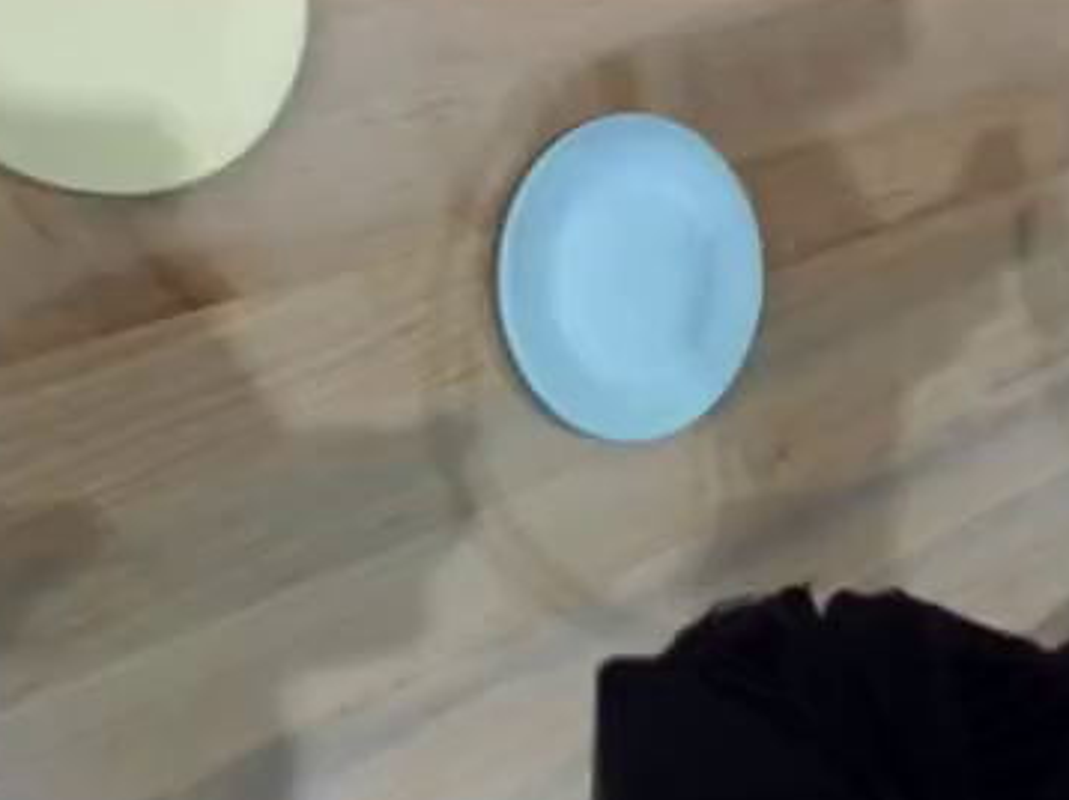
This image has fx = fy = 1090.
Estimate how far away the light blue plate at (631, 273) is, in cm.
38.1
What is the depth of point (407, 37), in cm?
34.2
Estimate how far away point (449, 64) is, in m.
0.350
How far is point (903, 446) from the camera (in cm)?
49.2
